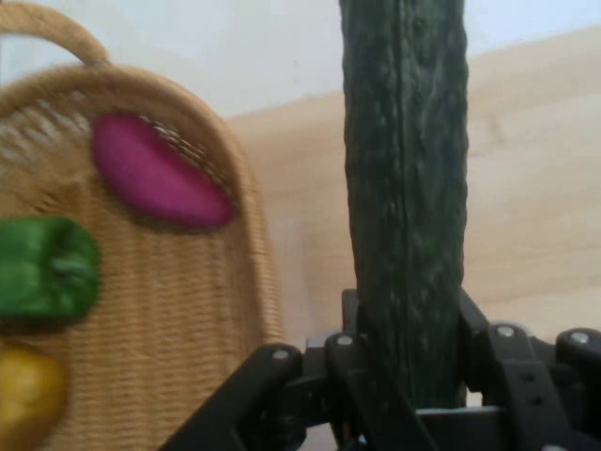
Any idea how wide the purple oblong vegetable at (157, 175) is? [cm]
4.7 centimetres

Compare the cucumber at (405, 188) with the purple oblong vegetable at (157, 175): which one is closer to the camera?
the cucumber

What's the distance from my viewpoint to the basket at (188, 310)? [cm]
37.5 centimetres

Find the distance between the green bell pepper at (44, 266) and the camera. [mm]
342 millimetres

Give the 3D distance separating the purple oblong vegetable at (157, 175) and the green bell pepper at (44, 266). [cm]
8.6 centimetres

